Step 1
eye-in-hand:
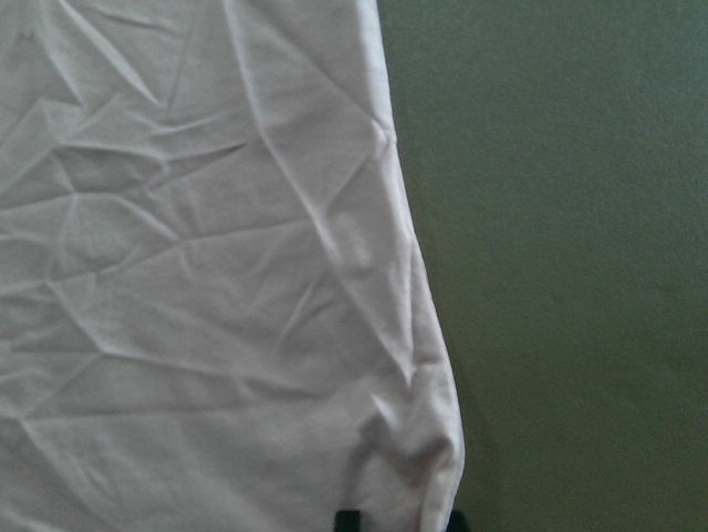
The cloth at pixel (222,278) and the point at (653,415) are 5 inches apart.
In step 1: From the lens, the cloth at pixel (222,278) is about 6 inches away.
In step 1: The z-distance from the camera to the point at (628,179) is 6 inches.
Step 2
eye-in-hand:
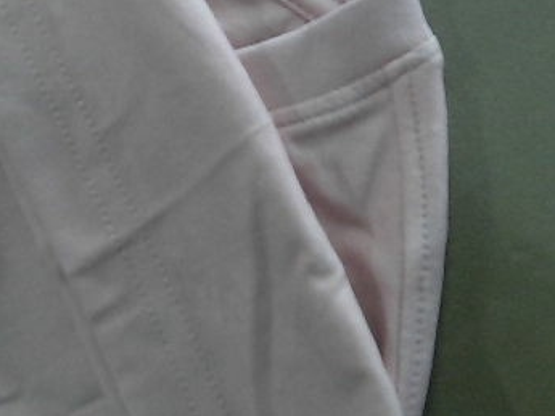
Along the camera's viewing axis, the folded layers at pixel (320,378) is 6 inches out.
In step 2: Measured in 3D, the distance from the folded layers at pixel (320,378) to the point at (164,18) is 3 inches.
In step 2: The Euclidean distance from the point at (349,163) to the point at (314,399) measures 2 inches.
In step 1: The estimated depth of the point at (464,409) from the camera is 6 inches.
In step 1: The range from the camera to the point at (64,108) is 7 inches.
